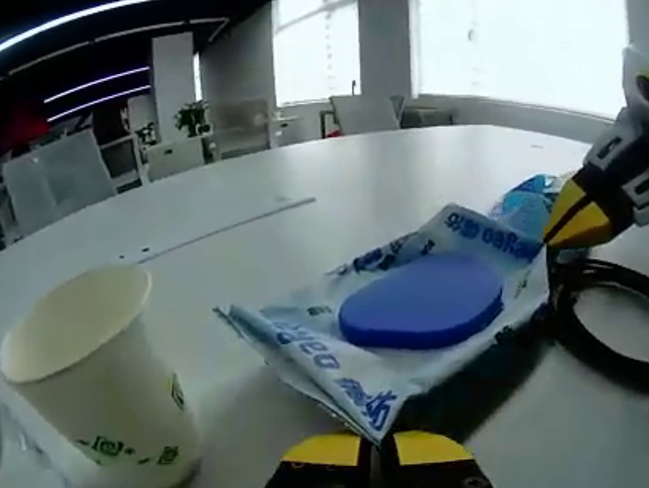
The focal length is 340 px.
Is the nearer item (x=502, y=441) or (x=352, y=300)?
(x=502, y=441)

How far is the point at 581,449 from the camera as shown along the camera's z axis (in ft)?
0.308

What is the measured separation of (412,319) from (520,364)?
6.8cm

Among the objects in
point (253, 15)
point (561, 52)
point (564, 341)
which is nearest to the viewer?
point (564, 341)

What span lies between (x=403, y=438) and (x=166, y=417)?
8.7 centimetres

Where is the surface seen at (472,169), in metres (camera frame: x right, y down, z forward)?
(0.269, -0.143, 0.566)

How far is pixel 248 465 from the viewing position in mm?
123

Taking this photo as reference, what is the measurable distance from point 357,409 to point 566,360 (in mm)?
133

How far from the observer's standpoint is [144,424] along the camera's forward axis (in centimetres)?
9.4

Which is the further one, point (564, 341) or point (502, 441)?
point (564, 341)

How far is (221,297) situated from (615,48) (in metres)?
2.416

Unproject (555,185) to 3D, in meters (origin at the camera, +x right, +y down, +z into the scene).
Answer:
(0.206, -0.059, 0.249)

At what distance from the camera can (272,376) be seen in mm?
173

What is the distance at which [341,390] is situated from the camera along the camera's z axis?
0.352ft

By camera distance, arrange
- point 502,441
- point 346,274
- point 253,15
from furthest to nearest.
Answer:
point 253,15, point 346,274, point 502,441

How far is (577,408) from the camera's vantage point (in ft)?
0.377

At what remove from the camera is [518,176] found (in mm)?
524

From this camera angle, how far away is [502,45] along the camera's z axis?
6.142 ft

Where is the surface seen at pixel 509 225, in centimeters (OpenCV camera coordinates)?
(14.8, -1.8, 24.0)

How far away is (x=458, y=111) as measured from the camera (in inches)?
92.80

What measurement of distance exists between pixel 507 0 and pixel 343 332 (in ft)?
8.827

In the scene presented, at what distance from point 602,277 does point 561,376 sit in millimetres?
123

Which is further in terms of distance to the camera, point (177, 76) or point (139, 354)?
point (177, 76)
